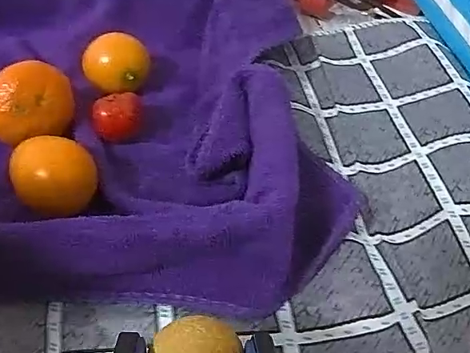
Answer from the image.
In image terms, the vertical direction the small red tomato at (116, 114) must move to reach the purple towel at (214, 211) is down.
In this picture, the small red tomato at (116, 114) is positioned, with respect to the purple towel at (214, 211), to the left.
